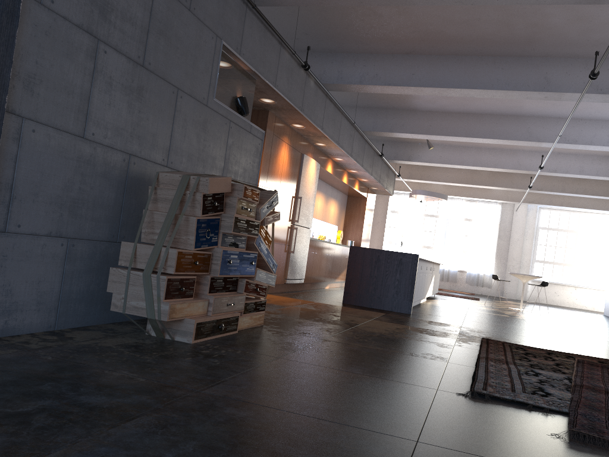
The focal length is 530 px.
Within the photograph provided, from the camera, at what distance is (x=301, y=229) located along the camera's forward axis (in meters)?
9.39

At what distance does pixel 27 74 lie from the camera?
3.15 m

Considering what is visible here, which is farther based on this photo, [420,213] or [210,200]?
[420,213]

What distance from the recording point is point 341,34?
7675mm

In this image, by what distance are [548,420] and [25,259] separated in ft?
10.8

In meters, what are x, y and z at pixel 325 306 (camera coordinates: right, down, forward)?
(-0.02, 0.98, 7.73)

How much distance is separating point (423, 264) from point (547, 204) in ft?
32.5

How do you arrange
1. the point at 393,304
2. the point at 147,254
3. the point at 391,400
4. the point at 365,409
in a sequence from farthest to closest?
the point at 393,304 → the point at 147,254 → the point at 391,400 → the point at 365,409

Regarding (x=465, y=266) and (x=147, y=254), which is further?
(x=465, y=266)

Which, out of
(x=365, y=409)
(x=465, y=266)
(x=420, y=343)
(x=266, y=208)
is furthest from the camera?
(x=465, y=266)

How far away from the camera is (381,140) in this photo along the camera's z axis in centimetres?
1401

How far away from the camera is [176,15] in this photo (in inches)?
176

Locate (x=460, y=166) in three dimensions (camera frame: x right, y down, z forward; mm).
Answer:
(3433, -1892, 13530)

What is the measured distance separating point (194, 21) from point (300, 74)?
274cm

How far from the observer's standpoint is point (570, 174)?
12701 mm

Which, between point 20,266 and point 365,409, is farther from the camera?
point 20,266

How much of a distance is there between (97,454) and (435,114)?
1006 cm

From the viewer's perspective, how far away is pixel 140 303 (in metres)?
3.65

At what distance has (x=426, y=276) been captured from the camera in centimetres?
1112

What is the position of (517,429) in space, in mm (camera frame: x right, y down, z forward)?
(982, 979, 2716)

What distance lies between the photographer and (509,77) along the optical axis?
25.0ft

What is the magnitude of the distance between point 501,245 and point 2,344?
20.1 metres

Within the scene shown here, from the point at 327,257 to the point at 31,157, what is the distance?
8411 mm
